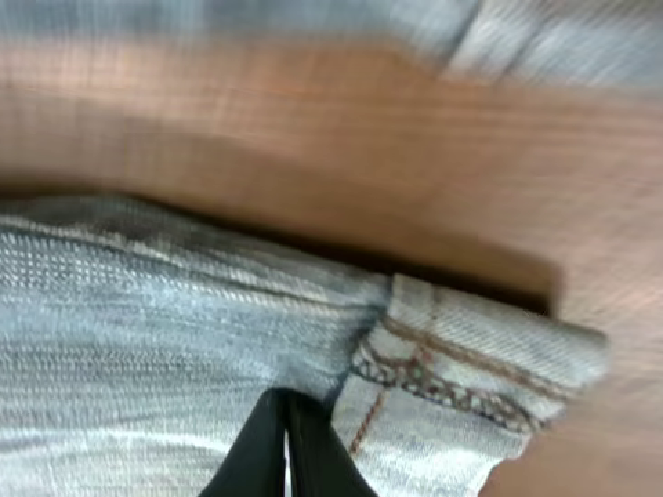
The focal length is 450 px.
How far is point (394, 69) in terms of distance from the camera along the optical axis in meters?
0.061

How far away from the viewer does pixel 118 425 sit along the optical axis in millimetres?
101

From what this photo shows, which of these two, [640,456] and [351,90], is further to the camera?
[640,456]

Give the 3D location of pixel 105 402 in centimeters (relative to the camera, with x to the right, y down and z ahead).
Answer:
(-5.1, 3.5, 9.7)

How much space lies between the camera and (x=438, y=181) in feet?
0.222

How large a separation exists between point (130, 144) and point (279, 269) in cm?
3.2

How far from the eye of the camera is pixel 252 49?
0.199ft

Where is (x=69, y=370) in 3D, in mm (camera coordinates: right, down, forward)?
(-57, 27, 92)

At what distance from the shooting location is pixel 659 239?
0.069m

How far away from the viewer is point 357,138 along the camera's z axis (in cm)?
6.5

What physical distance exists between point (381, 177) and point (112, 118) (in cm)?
4.3

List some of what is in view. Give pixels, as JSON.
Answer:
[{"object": "leg hem", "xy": [453, 373]}]

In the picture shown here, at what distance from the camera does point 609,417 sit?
8.9 cm

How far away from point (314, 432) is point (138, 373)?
0.147 ft

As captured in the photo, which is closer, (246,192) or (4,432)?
(246,192)

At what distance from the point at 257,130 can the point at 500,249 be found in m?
0.042

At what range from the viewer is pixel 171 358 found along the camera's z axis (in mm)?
91
